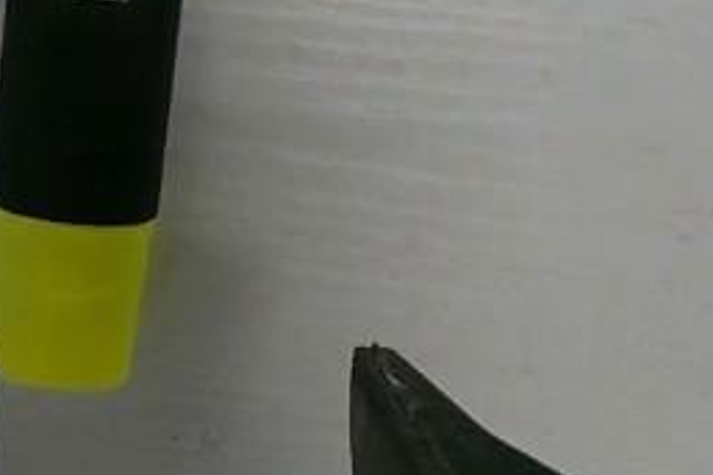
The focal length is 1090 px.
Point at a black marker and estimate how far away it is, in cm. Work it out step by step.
Location: (90, 101)
Edge pixels: (1, 44), (172, 63)
Apparent size = sqrt((172 - 1)^2 + (63 - 44)^2) = 172 px
Real size ≈ 2.6 cm
Distance = focal length * real size / apparent size = 1090 * 2.6 / 172 = 16.5 cm
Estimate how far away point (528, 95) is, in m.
0.186
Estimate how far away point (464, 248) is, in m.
0.198
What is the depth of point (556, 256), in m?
0.200
